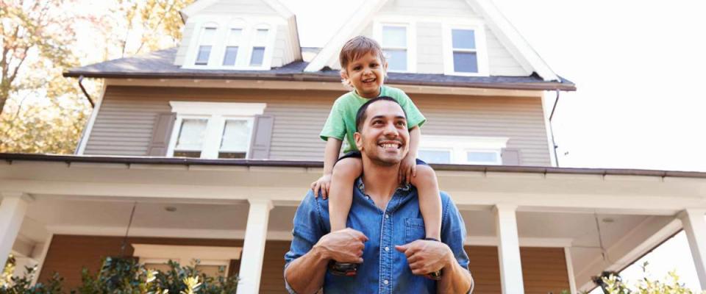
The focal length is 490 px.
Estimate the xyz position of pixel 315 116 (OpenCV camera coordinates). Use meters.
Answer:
(-0.78, -0.64, 10.20)

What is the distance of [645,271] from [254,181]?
17.0 ft

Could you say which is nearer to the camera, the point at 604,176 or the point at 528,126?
the point at 604,176

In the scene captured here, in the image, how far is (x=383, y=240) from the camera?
5.69 feet

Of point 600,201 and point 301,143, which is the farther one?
point 301,143

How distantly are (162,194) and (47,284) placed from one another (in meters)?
3.82

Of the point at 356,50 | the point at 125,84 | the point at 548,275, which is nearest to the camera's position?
the point at 356,50

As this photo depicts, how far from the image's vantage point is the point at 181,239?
30.9 ft

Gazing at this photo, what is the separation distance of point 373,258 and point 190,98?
9.52m

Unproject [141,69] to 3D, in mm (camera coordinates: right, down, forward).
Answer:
(-4670, -1714, 10789)

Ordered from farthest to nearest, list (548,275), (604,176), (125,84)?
(125,84)
(548,275)
(604,176)

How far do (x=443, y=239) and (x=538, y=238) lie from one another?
321 inches

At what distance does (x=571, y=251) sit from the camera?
9.77 metres

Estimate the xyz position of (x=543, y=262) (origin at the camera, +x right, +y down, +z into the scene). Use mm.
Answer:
(3548, 2162, 9117)

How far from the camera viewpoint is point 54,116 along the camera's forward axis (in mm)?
17656

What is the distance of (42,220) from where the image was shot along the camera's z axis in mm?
9297

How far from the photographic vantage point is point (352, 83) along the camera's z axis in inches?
89.6

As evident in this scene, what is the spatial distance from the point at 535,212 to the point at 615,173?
4.60 feet

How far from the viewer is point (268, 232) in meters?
9.17

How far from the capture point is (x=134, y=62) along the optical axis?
11.4 metres

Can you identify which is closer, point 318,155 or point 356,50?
point 356,50

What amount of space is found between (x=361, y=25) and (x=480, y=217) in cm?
522

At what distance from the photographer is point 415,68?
10633 millimetres
